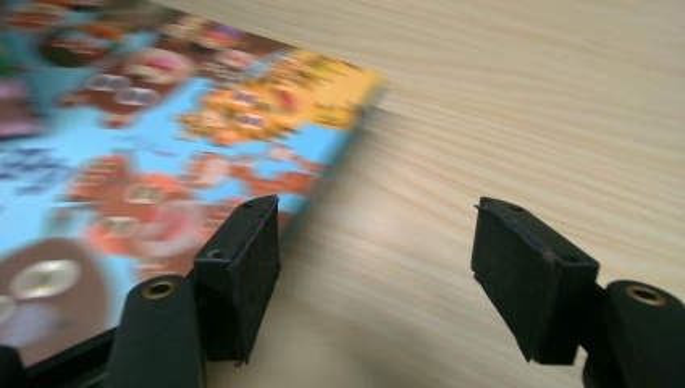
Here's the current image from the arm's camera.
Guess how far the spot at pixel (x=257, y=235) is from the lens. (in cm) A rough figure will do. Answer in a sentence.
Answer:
Relative to the camera, the spot at pixel (x=257, y=235) sits at a depth of 7 cm.
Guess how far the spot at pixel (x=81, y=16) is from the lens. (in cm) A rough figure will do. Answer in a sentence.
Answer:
Relative to the camera, the spot at pixel (x=81, y=16) sits at a depth of 18 cm.
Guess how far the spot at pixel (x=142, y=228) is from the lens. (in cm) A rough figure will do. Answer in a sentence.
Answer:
Relative to the camera, the spot at pixel (x=142, y=228) sits at a depth of 11 cm.
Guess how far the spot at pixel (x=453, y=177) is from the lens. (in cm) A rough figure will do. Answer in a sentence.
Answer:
Relative to the camera, the spot at pixel (x=453, y=177) sits at a depth of 17 cm.
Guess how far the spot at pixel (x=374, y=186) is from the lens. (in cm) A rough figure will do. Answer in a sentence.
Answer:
Relative to the camera, the spot at pixel (x=374, y=186) sits at a depth of 16 cm.
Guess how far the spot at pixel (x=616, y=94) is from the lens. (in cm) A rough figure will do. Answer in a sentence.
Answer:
Relative to the camera, the spot at pixel (x=616, y=94) sits at a depth of 20 cm.
